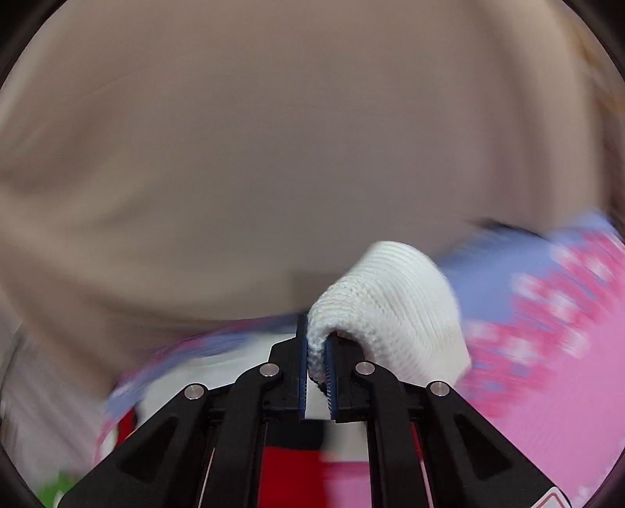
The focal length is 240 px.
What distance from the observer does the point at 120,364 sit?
487mm

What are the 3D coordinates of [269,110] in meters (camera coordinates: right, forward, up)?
(-0.041, 0.192, 0.143)

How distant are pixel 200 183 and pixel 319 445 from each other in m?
0.329

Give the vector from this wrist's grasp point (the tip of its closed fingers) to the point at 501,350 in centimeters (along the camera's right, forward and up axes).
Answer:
(19.2, 5.5, -5.2)

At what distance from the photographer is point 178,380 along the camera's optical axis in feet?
1.242

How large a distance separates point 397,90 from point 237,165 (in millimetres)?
180

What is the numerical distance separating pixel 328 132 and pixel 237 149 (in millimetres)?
89

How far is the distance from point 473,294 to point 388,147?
0.625 ft

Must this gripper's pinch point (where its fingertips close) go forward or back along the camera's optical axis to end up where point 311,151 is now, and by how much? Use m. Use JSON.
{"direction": "forward", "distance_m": 0.090}

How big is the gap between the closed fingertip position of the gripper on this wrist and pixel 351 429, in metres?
0.208

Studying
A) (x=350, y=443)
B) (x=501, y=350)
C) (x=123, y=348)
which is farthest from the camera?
(x=123, y=348)

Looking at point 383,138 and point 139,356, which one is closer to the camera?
point 383,138

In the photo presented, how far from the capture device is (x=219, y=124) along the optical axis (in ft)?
0.625

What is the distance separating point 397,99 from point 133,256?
13.86 inches

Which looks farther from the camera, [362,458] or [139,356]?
[139,356]

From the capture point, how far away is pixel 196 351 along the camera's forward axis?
18.27 inches

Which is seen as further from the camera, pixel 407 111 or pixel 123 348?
pixel 123 348

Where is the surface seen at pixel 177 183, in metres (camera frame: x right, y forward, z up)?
(-0.141, 0.215, 0.084)

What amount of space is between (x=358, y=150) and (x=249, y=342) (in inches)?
14.51

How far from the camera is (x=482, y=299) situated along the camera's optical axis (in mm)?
227

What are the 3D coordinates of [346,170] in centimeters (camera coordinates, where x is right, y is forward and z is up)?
(3.3, 23.5, 9.6)

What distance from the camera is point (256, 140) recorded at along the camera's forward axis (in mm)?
206

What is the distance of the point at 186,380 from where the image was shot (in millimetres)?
371

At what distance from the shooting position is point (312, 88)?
0.603 feet

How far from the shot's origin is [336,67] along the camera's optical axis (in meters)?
0.173

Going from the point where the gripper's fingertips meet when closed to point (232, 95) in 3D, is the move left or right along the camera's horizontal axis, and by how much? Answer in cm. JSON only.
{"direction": "left", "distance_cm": 7.6}

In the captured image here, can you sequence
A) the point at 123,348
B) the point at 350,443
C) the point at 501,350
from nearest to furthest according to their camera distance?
the point at 501,350 < the point at 350,443 < the point at 123,348
